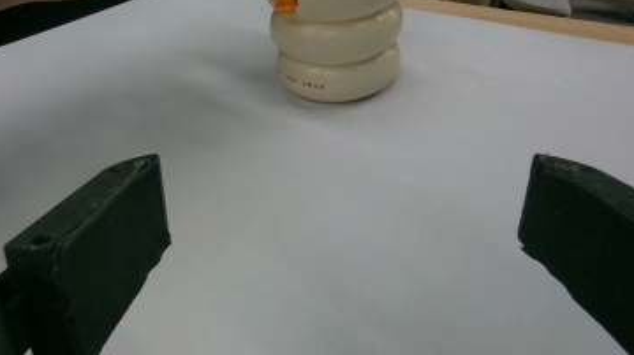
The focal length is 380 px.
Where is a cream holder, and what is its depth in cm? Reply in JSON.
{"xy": [337, 16], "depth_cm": 25.6}
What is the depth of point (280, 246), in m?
0.201
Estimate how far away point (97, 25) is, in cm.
50.0
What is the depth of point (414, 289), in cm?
17.5
